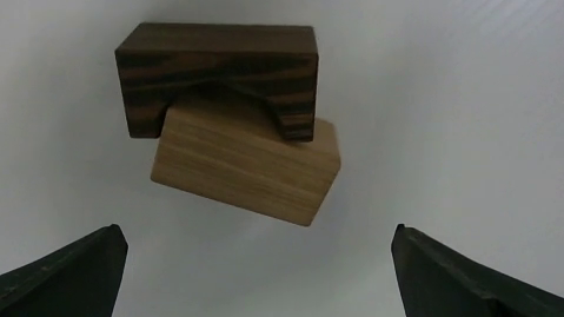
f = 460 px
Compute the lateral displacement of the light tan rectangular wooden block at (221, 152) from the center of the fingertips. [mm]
11 mm to the left
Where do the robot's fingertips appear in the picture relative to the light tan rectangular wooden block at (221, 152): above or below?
below
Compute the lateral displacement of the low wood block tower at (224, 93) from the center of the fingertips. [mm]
11 mm to the left
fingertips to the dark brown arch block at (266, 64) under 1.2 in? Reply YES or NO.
NO
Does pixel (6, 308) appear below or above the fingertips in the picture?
below
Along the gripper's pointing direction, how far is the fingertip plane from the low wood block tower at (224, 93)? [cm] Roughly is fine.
roughly 4 cm
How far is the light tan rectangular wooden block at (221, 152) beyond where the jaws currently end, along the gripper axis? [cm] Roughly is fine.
roughly 2 cm
